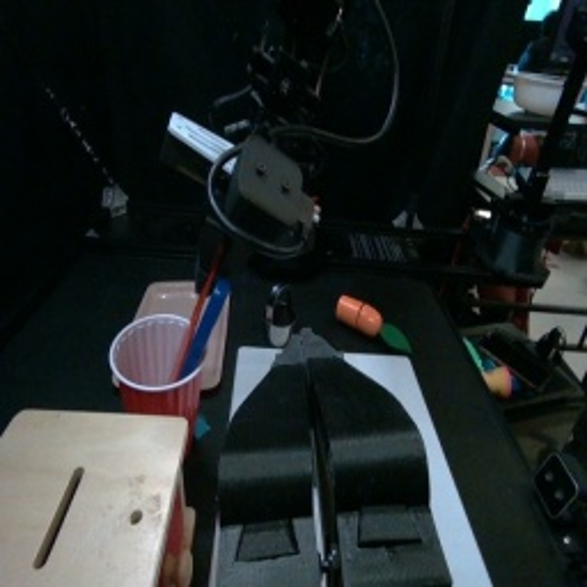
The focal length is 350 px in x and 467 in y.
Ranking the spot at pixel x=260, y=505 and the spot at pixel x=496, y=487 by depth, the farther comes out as the spot at pixel x=496, y=487.
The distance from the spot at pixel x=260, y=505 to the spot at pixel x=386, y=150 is 96.0 cm.
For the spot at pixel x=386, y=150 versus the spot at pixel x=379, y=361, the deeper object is the spot at pixel x=386, y=150.
